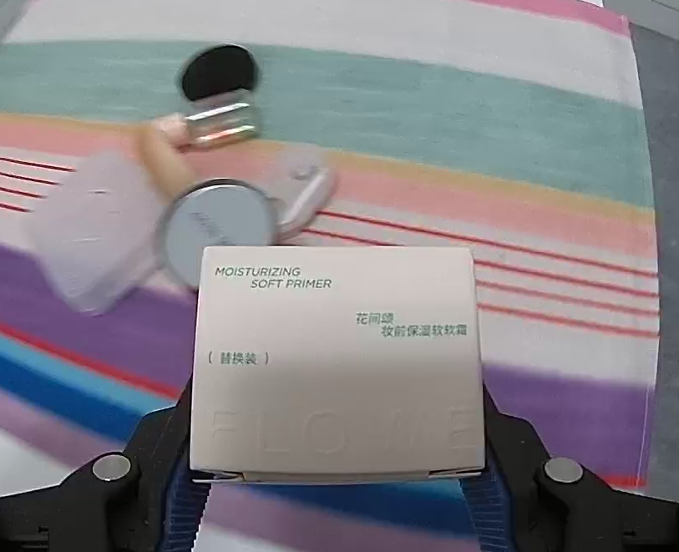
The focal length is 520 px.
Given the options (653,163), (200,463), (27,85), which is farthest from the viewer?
(653,163)

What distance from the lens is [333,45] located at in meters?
0.340

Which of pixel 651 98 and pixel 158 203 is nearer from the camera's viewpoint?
pixel 158 203

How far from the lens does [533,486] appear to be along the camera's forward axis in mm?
76

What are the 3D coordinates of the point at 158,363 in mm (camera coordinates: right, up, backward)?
(-95, -47, -258)

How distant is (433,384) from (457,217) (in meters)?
0.207

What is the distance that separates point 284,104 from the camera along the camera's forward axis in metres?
0.321

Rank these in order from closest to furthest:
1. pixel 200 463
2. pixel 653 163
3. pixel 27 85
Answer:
pixel 200 463 < pixel 27 85 < pixel 653 163

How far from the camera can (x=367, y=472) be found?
0.082m

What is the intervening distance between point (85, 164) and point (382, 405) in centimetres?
27.0

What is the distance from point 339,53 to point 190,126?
0.120m

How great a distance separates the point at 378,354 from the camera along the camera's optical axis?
0.285 ft

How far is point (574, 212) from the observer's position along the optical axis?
0.906 ft

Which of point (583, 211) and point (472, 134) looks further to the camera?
point (472, 134)

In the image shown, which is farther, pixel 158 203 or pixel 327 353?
pixel 158 203

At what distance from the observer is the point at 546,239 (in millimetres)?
271

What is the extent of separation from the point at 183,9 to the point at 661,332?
78.6cm

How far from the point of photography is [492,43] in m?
0.332

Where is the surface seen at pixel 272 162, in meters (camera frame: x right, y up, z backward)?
(-0.040, 0.068, -0.302)

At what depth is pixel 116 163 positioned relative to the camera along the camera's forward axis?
0.921ft

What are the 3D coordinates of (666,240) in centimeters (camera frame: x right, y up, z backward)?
(56.2, 5.0, -75.7)

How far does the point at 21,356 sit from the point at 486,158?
11.99 inches

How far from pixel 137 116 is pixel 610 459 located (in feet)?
1.182
